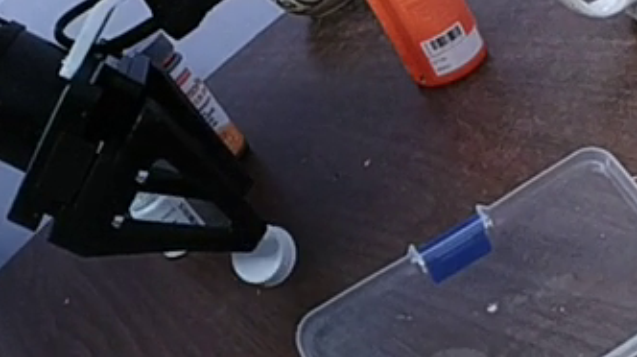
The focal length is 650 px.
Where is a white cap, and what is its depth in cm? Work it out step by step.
Location: (263, 267)
Endpoints: (243, 279), (293, 240)
Size in pixels = √((293 - 243)² + (279 - 240)²) = 63 px
Actual size ≈ 3.1 cm
Depth = focal length · actual size / size in pixels = 650 · 3.1 / 63 = 32.0 cm
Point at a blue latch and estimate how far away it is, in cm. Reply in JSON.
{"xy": [463, 244], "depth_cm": 21.6}
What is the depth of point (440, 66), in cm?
36.0
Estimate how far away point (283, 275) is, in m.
0.320
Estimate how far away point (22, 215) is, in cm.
24.7
